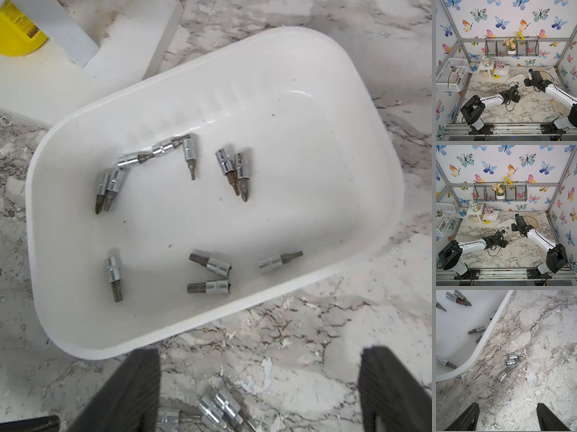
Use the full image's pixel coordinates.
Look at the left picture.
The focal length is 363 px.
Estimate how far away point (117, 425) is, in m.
0.075
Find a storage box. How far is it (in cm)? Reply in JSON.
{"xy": [313, 107], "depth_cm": 30.7}
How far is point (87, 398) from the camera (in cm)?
27.0
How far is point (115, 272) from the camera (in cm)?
28.8
